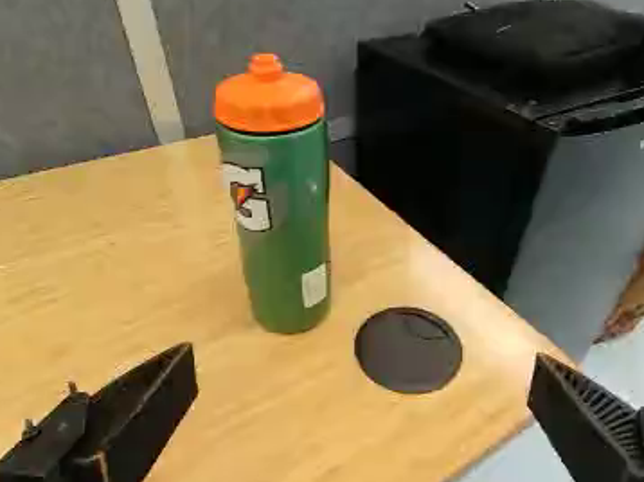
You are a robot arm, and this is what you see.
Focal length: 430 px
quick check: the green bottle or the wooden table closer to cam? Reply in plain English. Out of the green bottle and the wooden table, closest to the camera is the green bottle.
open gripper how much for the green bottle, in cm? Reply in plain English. The green bottle is approximately 6.6 cm in width.
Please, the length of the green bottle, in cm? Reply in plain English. The length of the green bottle is about 21.5 cm.
